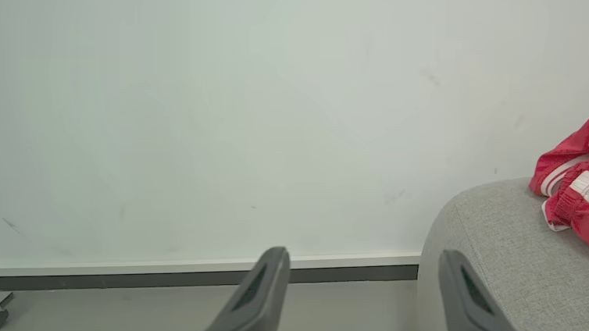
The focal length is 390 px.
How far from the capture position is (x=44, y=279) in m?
0.952

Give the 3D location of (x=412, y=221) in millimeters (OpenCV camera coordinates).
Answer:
(236, 109, 743)

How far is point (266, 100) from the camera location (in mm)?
715

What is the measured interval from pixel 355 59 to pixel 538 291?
1.607ft

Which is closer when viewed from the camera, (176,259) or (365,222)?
(365,222)

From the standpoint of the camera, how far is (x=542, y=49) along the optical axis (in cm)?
59.0

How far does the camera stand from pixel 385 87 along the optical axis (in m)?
0.665

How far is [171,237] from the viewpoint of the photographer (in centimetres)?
86.2

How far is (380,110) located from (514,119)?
23.6 cm

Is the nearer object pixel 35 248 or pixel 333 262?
pixel 333 262

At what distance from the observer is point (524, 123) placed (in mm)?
634

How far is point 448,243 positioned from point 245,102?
453 mm

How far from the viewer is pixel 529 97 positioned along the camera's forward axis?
24.37 inches

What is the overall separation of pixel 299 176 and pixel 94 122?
1.256 feet

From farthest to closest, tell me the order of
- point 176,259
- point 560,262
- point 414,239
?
point 176,259 > point 414,239 > point 560,262

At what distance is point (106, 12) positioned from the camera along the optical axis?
0.716 meters

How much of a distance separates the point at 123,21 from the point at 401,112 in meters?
0.477

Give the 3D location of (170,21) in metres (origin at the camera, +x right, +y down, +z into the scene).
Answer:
(-0.192, -0.225, 0.700)

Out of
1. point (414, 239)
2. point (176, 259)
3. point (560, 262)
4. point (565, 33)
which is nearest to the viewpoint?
point (560, 262)

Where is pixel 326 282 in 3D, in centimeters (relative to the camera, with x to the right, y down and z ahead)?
(6.7, 26.0, 82.9)

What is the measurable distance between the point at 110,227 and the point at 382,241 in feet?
1.893

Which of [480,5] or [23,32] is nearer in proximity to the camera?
[480,5]

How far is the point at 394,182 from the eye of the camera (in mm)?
722
